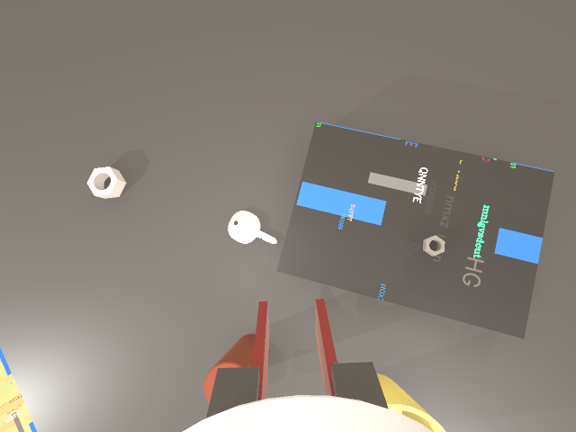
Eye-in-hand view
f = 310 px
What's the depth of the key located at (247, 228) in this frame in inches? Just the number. 10.9
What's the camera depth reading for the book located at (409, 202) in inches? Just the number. 9.4
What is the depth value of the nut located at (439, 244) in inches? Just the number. 9.0
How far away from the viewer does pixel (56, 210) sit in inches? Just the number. 11.8
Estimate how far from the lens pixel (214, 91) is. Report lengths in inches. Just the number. 11.8
